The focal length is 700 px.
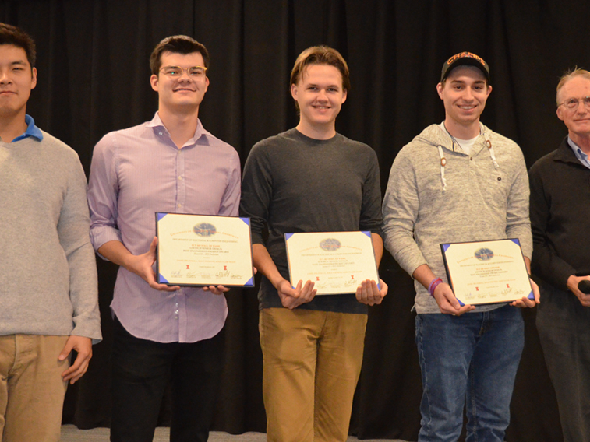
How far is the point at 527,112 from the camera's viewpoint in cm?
447

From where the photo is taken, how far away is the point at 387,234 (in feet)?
8.78

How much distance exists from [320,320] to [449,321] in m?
0.47

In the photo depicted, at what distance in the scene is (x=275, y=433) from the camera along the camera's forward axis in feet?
8.24

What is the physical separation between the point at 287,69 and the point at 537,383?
271cm

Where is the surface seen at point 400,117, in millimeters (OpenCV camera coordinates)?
(714, -701, 4697)

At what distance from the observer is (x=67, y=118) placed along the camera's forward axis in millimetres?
5516

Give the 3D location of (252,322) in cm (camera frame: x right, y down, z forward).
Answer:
(-29, 71, 495)

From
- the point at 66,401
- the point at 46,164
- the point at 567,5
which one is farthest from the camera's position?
the point at 66,401

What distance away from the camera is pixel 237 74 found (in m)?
5.02

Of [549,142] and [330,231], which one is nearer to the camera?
[330,231]

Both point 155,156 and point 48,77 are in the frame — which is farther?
point 48,77

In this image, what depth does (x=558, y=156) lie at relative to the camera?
273 centimetres

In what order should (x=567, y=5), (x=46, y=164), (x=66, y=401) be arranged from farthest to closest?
(x=66, y=401) > (x=567, y=5) > (x=46, y=164)

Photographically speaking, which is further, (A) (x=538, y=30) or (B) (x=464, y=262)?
(A) (x=538, y=30)

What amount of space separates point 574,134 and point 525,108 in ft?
5.97

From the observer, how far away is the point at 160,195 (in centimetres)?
256

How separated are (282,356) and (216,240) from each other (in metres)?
0.48

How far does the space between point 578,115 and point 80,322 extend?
1991mm

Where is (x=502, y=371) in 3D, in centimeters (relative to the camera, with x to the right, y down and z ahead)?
(77, 56, 256)

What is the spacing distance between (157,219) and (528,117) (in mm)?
2933

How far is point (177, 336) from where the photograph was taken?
249 centimetres

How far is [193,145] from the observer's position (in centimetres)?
264
